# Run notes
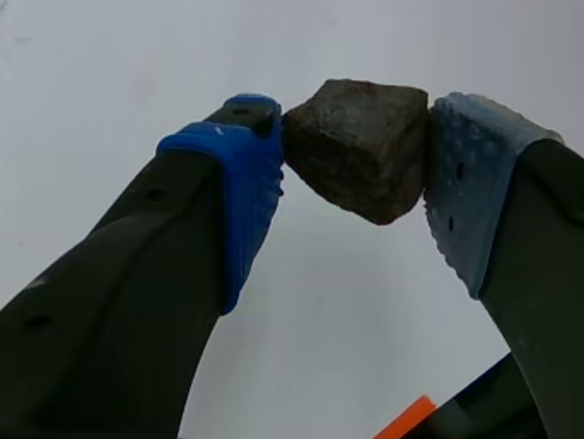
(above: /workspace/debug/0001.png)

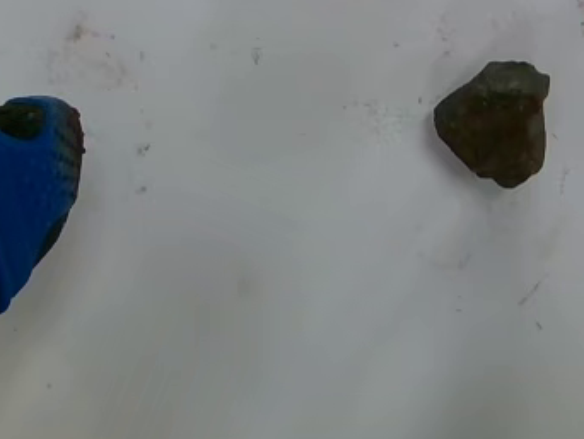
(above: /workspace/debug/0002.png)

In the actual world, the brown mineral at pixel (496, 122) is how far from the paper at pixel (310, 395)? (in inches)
3.2 in
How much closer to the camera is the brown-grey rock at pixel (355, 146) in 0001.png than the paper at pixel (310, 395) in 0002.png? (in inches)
1.9 in
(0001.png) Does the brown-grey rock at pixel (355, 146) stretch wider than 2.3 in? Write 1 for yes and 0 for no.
0
